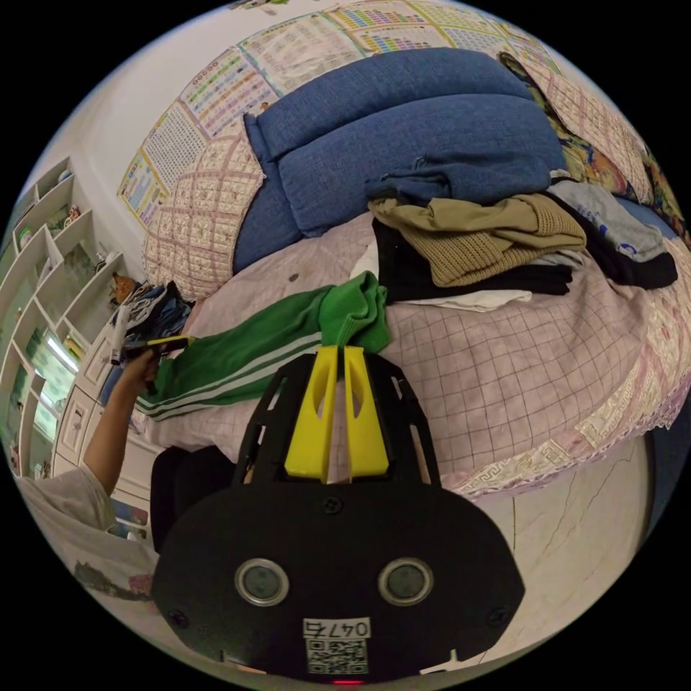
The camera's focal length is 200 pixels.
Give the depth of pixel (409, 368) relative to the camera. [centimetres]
26.0 cm.
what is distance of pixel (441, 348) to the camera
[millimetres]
248 mm.
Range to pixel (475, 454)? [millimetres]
176 mm.
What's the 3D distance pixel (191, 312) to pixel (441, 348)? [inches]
54.5 in.
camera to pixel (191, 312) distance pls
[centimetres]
103.1 cm.
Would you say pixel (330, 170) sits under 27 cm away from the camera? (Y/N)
N.
